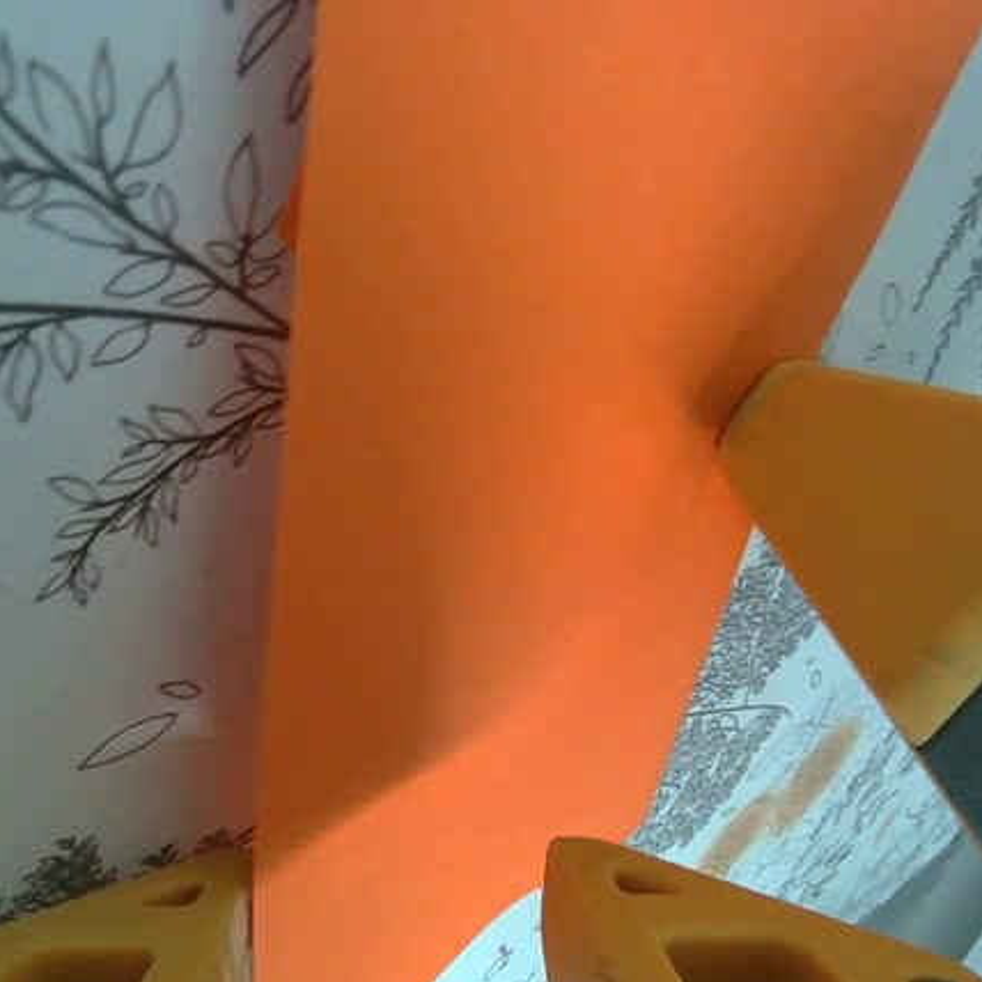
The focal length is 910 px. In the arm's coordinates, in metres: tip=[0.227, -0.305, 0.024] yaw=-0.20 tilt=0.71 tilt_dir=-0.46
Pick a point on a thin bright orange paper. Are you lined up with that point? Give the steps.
Thin bright orange paper: at (586, 212)
Spot straight below the gripper: (335, 812)
Offset right in the picture ≈ 0.031 m
Offset up in the picture ≈ 0.059 m
Picture right, in the arm's axes = (cos(yaw), sin(yaw)) = (cos(-0.20), sin(-0.20)) = (0.980, -0.199)
Picture up, in the arm's axes = (-sin(yaw), cos(yaw)) = (0.199, 0.980)
Move = offset right × picture right + offset up × picture up = 0.031 × (0.980, -0.199) + 0.059 × (0.199, 0.980) = (0.042, 0.052) m
Goal = tip + move = (0.227, -0.305) + (0.042, 0.052) = (0.269, -0.253) m
Distance to move = √(0.042² + 0.052²) = 0.067 m
Lined up (within 0.02 m)? 0.067 ≥ 0.02, so no
